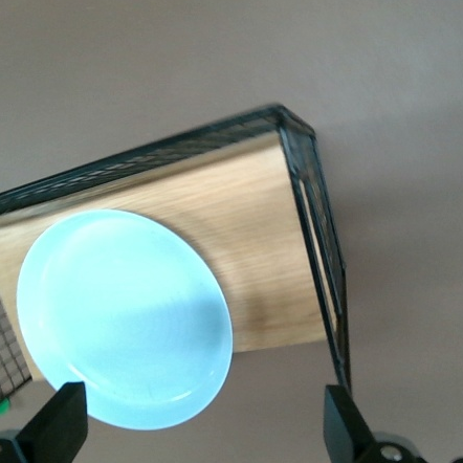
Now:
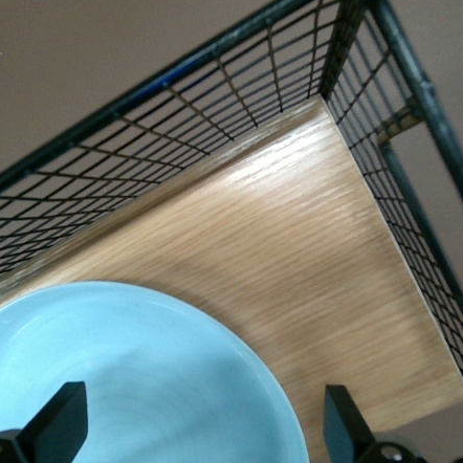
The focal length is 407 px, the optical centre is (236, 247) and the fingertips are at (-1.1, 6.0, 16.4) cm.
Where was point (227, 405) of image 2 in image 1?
[194, 305]
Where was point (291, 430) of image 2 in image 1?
[228, 328]
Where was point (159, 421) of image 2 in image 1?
[152, 304]
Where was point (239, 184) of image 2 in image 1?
[228, 173]
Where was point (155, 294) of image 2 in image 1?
[164, 229]
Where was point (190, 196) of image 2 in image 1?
[197, 172]
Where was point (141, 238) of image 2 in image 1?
[164, 191]
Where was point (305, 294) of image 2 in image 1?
[255, 250]
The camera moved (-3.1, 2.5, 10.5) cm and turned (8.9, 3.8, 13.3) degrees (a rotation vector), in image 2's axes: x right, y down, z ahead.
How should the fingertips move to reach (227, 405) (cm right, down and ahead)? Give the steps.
Match in image 1: (194, 305)
Lens distortion: small
Corrected for the turn = (194, 305) rotated by (-8.9, -3.8, -13.3) degrees = (187, 384)
Parallax in x = 187 - 227 = -40 px
Pixels from centre = 187 - 236 = -49 px
Depth = (focal length · move right - pixels from centre · move ahead) / parallax = (407 · (-3.1) - (-49) · 10.5) / (-40) = (-1261.7 - (-514.5)) / (-40) = -747.2 / (-40) = 18.7 cm
Right of the camera = (x - centre x) · depth / focal length = (227 - 236) · 18.7 / 407 = -0.4 cm
Down from the camera = (y - centre y) · depth / focal length = (405 - 247) · 18.7 / 407 = 7.3 cm
Offset = (right, down, depth) - fingertips = (-0.4, 7.3, 18.7) - (-1.1, 6.0, 16.4) = (0.7, 1.3, 2.3) cm
Is that point where the fingertips would close? no
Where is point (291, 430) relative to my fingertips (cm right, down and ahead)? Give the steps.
Match in image 1: (228, 328)
Lens distortion: small
Corrected for the turn = (228, 328) rotated by (-8.9, -3.8, -13.3) degrees = (227, 399)
Parallax in x = 227 - 291 = -64 px
Pixels from centre = 227 - 236 = -9 px
Depth = (focal length · move right - pixels from centre · move ahead) / parallax = (407 · (-3.1) - (-9) · 10.5) / (-64) = (-1261.7 - (-94.5)) / (-64) = -1167.2 / (-64) = 18.2 cm
Right of the camera = (x - centre x) · depth / focal length = (291 - 236) · 18.2 / 407 = 2.5 cm
Down from the camera = (y - centre y) · depth / focal length = (430 - 247) · 18.2 / 407 = 8.2 cm
Offset = (right, down, depth) - fingertips = (2.5, 8.2, 18.2) - (-1.1, 6.0, 16.4) = (3.6, 2.2, 1.8) cm
Is that point where the fingertips would close? no
